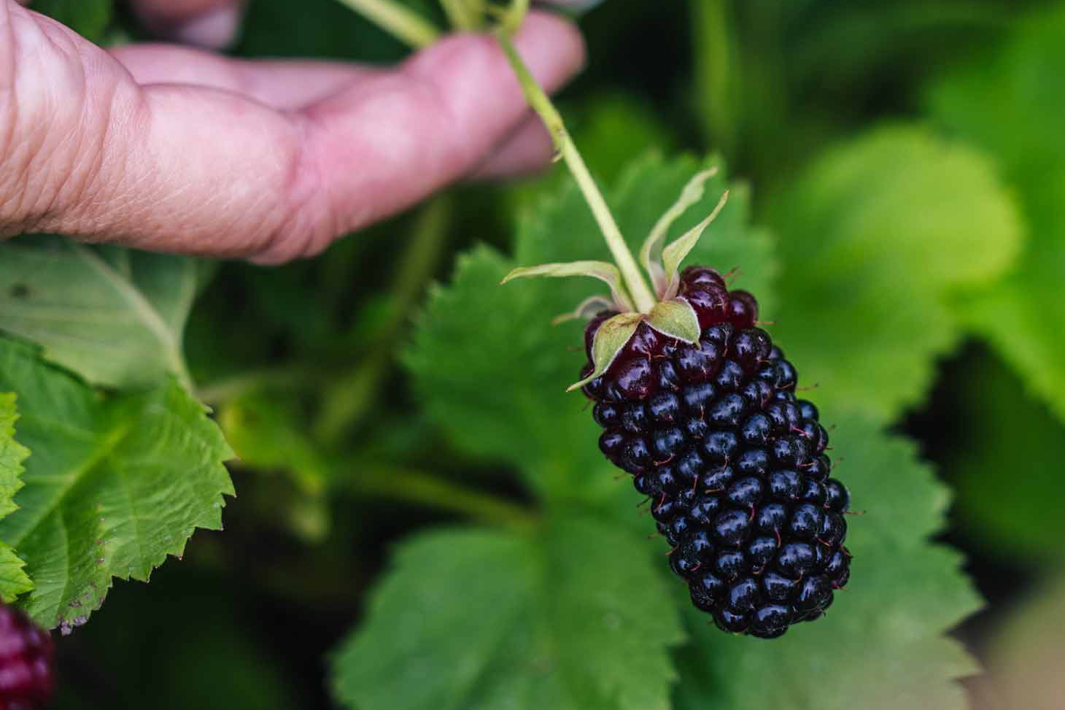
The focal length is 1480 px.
**Question:** What would the green calyx measure tip to tip? [cm]
**Answer:** ~2.6 cm

**Question:** I'd like the real length of the green sepal at (576, 272), please. [cm]
**Answer:** ~1.2 cm

**Question:** What is the distance between the camera and the thin stalk at (581, 177)? [cm]
**Answer:** ~15.3 cm

